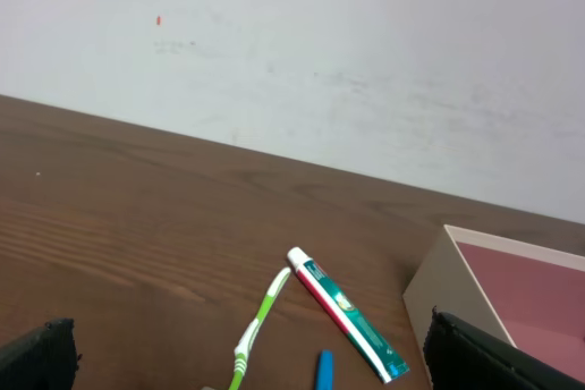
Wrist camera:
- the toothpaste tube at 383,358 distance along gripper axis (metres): 0.14
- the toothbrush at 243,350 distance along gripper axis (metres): 0.13
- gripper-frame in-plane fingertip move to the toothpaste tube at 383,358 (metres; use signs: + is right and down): 0.11, 0.17
